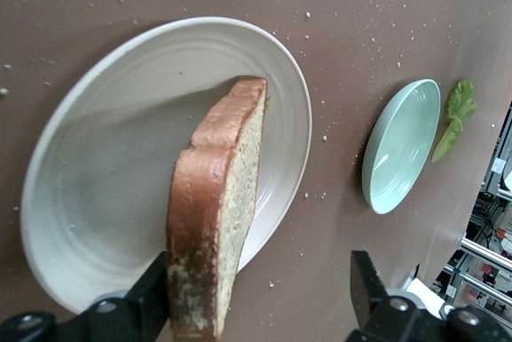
From the wrist cam's point of view, where is the mint green plate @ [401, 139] relative to the gripper's aim, horizontally and vertically? Answer in mm. Answer in a sentence.
Answer: Shift 179 mm to the right and 21 mm up.
Relative to the gripper, where exactly is the slice: left/right, above/below, ahead/behind? Answer in mm. Answer in a sentence.
Answer: Go 14 mm to the left, 53 mm up and 43 mm back.
How far must the end effector move forward until its tips are level with the mint green plate? Answer in mm. Answer in a sentence.
Answer: That'd be 348 mm.
